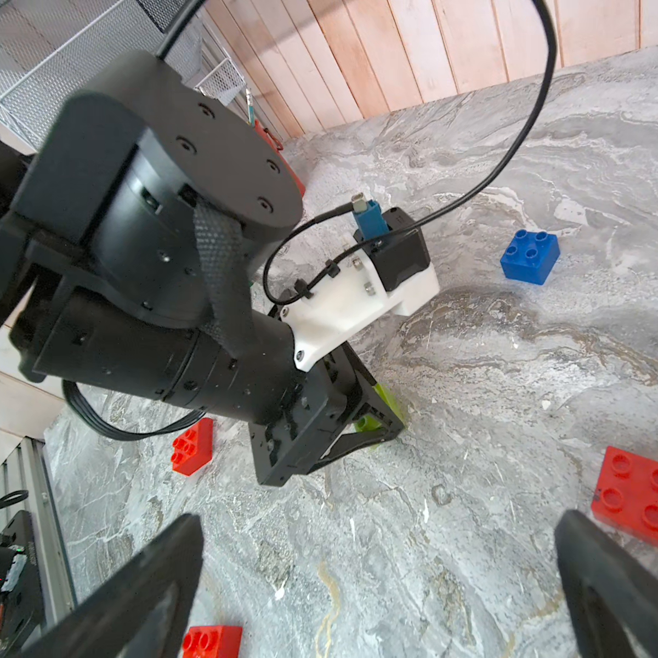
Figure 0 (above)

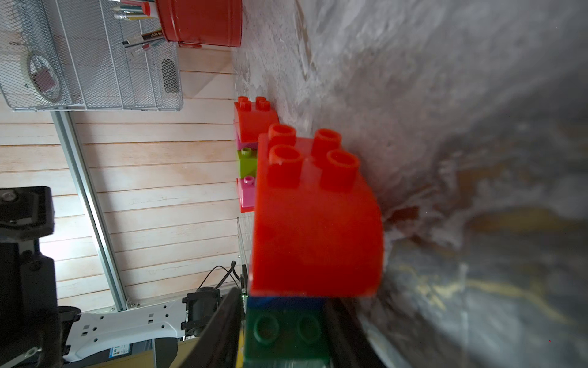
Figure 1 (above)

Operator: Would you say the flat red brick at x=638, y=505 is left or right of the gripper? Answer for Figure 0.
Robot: Right.
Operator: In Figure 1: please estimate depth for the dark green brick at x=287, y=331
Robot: 2.8 inches.
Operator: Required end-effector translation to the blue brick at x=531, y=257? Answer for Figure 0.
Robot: Right by 4.3 inches, up by 0.2 inches, forward by 8.1 inches.
